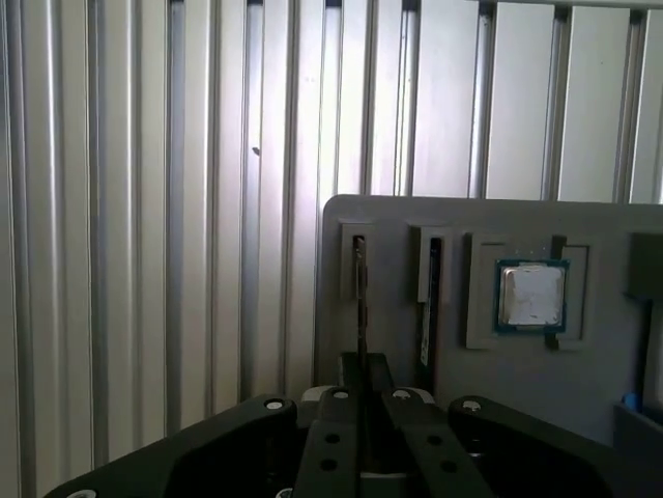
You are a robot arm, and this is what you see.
Need depth of the point at (x=285, y=162) from the camera. Roughly is fine.
212 mm.

Say whether the point at (x=335, y=29) is located less than 300 mm from the camera that shot this.
Yes.

Now find how far the point at (x=285, y=162) is from the point at (x=111, y=406). Roughly is fine.
162 mm.

What is the depth value of the point at (x=190, y=143)? Roughly is fine.
210 mm.

